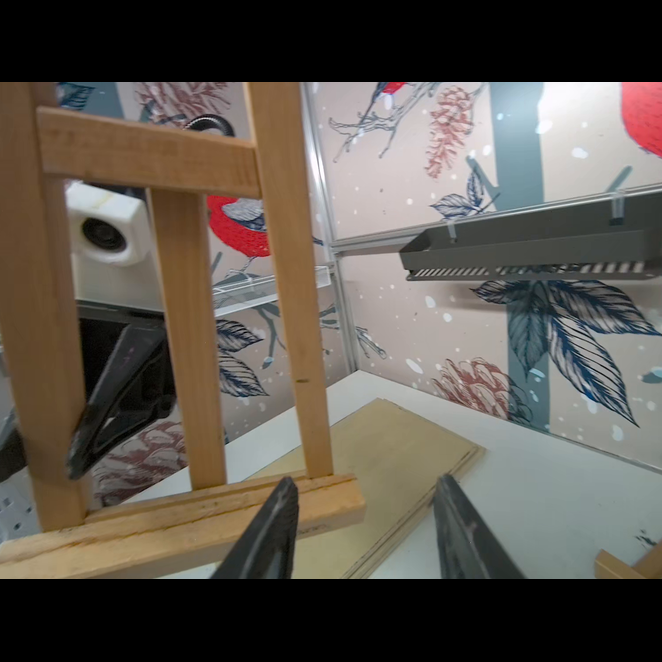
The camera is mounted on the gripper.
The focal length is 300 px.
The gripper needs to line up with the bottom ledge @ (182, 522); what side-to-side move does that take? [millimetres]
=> From here, 97 mm to the left.
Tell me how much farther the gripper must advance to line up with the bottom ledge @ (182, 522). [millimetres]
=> Something like 32 mm.
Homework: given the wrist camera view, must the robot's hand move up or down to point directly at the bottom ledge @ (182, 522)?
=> Nudge it down.
